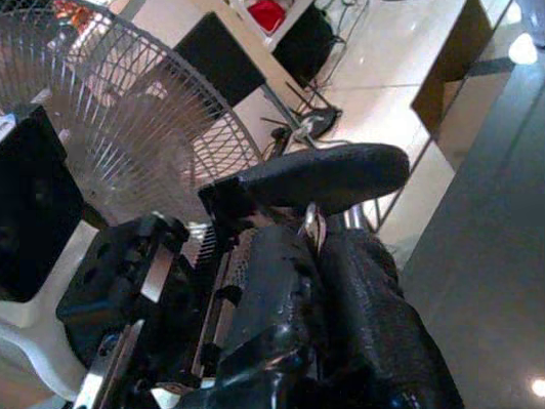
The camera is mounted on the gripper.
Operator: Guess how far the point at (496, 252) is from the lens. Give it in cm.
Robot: Approx. 29.9 cm
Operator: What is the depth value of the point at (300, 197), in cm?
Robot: Approx. 12.6 cm
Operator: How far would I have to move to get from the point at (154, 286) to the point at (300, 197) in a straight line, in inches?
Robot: Approx. 2.1 in
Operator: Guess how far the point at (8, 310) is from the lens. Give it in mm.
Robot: Approx. 120 mm
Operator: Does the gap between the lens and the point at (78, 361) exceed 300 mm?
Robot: Nope
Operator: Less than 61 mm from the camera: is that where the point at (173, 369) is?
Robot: Nope
